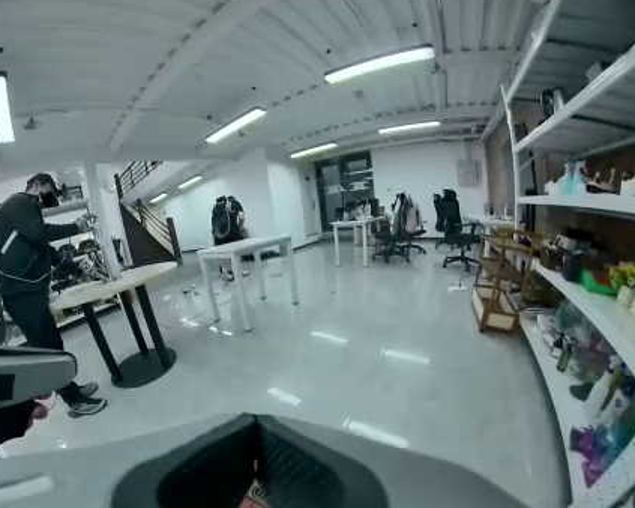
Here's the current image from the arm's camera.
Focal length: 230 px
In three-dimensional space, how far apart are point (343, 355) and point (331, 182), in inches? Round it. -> The distance is about 226 inches.
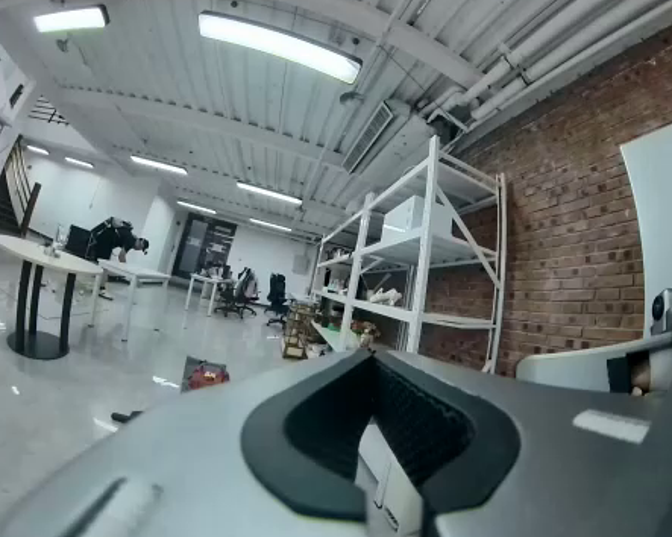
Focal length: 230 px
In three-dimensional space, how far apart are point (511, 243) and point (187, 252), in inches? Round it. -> The distance is about 253 inches.
